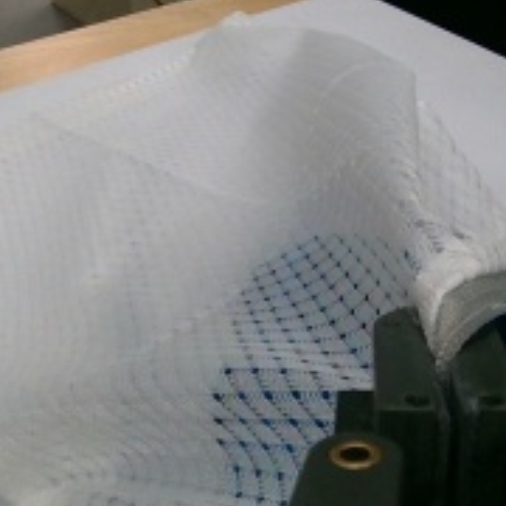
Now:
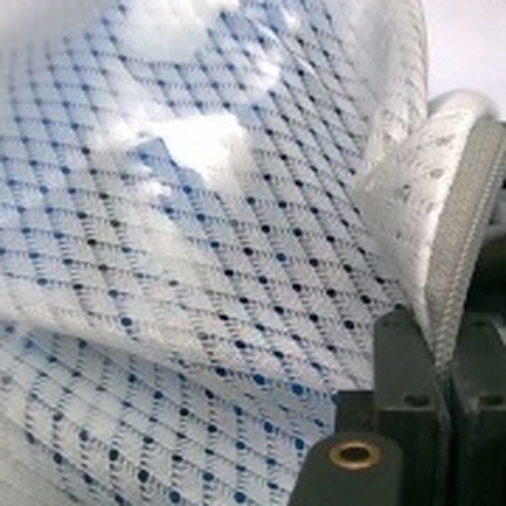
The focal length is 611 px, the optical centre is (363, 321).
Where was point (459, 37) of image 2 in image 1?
[469, 113]
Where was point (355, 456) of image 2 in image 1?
on the gripper
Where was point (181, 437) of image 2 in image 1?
out of view
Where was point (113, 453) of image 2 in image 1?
out of view
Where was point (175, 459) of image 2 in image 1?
out of view
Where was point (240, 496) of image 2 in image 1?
out of view
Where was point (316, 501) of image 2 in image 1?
on the gripper
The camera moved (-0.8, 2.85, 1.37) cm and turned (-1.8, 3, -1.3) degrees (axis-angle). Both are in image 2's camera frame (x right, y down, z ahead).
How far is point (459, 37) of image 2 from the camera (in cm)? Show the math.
In image 1: (469, 113)
Lens distortion: small
Without the rotation = (469, 113) rotated by (1.8, -3, 1.3) degrees = (442, 95)
Shift in y = 95 - 37 = 58 px
Pixels from centre = 95 - 321 = -226 px
Depth = (focal length * move down - pixels from centre * move ahead) / shift = (611 * 2.85 - (-226) * 1.37) / 58 = (1741.35 - (-309.62)) / 58 = 2050.97 / 58 = 35.4 cm
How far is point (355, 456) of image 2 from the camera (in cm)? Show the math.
In image 1: it moves with the camera, so can't triangulate
Depth by eye ≈ 7.4 cm
